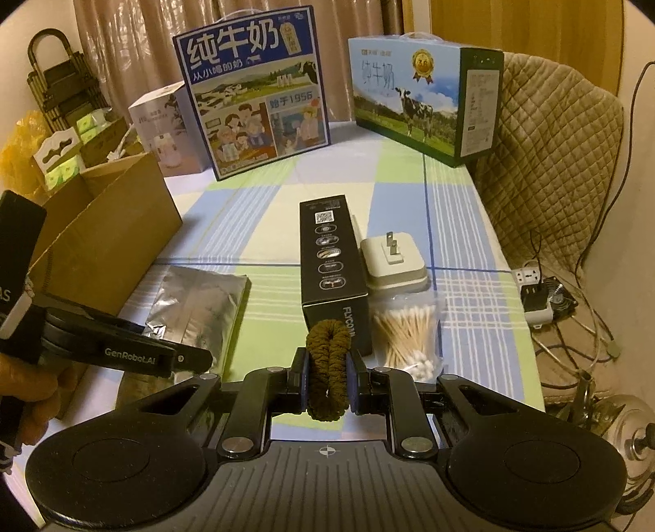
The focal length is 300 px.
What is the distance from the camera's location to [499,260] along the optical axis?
0.31 meters

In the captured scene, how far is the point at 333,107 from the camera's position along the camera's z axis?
4.259 ft

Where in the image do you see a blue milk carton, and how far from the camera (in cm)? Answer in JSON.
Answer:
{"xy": [249, 90], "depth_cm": 41.5}

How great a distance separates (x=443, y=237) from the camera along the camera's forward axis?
0.34 metres

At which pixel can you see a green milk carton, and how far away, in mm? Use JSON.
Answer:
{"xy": [421, 98], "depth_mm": 414}

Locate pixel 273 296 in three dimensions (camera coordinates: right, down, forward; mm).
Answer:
(-55, 13, 313)

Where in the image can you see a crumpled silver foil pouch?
(197, 304)

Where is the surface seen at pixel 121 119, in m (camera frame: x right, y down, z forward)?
(-1.016, -0.807, 1.101)

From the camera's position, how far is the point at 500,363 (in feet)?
0.74

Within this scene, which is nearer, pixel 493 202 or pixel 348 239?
pixel 348 239

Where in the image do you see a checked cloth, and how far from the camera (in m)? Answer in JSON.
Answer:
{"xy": [459, 229], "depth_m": 0.347}

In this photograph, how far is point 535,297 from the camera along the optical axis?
0.53 m

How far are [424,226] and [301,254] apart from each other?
193 mm

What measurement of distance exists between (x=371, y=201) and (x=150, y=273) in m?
0.32

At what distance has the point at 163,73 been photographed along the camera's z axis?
1.25 meters

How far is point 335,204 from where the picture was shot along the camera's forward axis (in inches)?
10.65

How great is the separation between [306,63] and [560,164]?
1.925ft

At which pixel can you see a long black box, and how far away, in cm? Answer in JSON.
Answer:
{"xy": [329, 261], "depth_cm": 22.1}

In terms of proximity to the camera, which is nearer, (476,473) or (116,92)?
(476,473)

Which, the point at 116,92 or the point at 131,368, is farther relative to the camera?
the point at 116,92

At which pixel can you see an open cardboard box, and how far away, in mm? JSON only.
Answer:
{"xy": [110, 229], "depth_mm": 295}

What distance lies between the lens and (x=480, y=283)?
0.29 m

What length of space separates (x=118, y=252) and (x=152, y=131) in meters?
0.33
